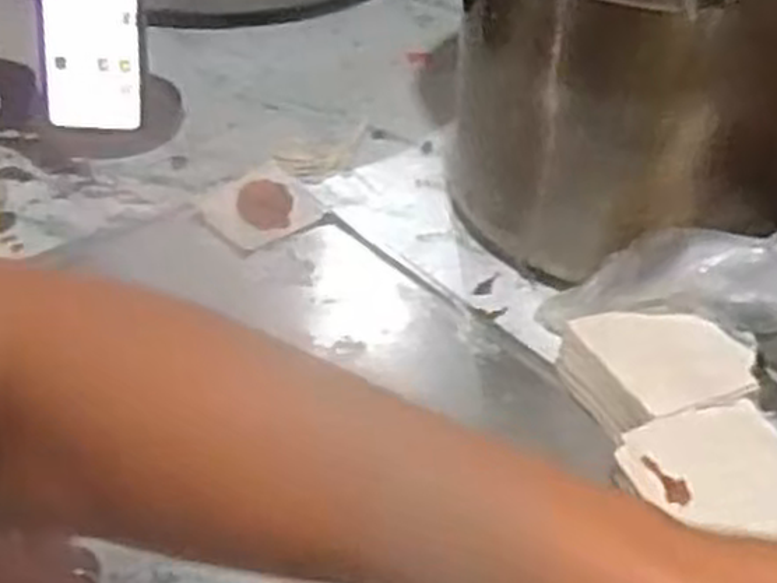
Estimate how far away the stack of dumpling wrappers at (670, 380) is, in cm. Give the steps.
Edges: (572, 393), (745, 342)
True size ≈ 10.3 cm
Apparent size = √((745 - 572)² + (393 - 342)²) = 180 px
Focal length ≈ 1050 px
Depth = focal length × true size / apparent size = 1050 × 10.3 / 180 = 60.1 cm
